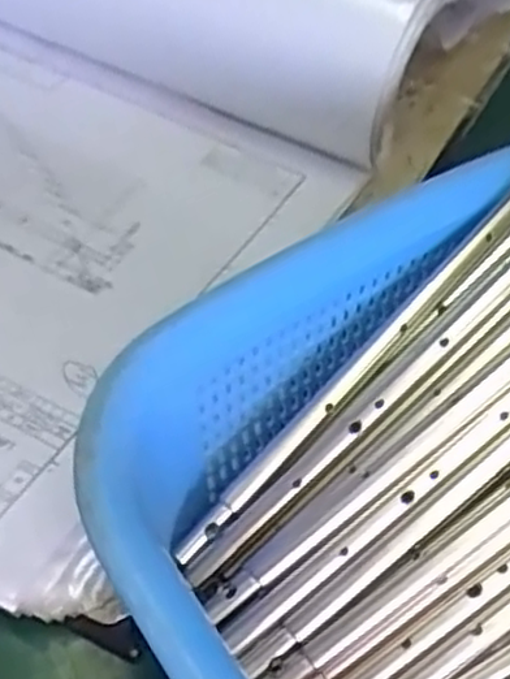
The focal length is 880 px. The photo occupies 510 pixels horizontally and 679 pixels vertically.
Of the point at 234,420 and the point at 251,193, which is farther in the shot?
the point at 251,193

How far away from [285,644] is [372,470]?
0.164 feet

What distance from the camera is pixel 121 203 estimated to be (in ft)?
1.081

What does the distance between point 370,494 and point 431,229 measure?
7.9cm

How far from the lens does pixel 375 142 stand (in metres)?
0.332

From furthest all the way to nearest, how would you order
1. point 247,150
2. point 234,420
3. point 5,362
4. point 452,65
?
1. point 452,65
2. point 247,150
3. point 5,362
4. point 234,420

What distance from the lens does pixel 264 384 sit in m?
0.247

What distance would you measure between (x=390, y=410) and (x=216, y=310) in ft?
0.180

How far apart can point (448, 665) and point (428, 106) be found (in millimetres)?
256

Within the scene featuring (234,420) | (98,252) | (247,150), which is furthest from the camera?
(247,150)

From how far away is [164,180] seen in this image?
0.331 metres

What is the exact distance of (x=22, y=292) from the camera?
0.979 ft

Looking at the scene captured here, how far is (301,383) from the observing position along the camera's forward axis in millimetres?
257

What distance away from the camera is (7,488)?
253 millimetres

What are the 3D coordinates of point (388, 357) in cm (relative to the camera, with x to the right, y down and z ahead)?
(3.7, 0.5, 24.2)

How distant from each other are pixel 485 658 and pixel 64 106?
0.861 ft

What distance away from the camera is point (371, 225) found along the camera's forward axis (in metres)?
0.242

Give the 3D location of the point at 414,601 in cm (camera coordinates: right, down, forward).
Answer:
(4.0, 6.6, 21.6)

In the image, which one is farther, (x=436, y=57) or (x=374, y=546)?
(x=436, y=57)

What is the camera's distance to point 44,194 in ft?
1.088

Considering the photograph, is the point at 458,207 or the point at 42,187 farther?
the point at 42,187

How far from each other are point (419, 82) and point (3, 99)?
0.569 feet

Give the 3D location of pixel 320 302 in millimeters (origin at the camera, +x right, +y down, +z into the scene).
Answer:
(18, -10, 241)
